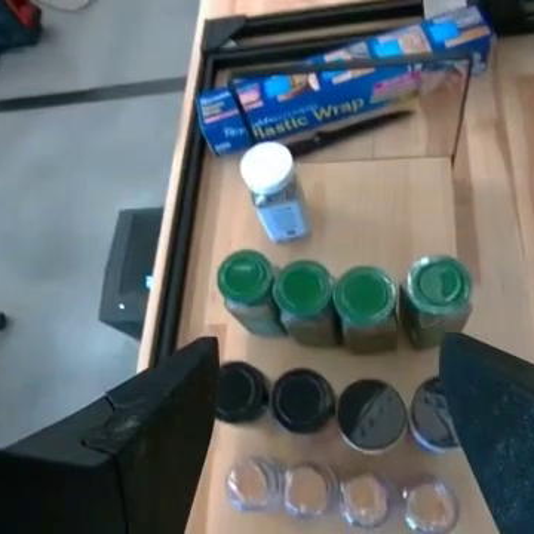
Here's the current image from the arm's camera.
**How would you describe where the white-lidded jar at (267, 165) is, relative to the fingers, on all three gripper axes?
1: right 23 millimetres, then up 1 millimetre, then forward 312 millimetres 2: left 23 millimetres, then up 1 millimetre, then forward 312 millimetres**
2

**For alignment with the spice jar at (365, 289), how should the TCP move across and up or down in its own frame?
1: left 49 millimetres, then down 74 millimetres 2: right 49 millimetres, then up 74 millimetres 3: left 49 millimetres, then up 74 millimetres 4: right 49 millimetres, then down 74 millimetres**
4

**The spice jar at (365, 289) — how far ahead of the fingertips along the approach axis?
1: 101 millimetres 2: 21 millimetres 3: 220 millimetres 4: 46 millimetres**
3

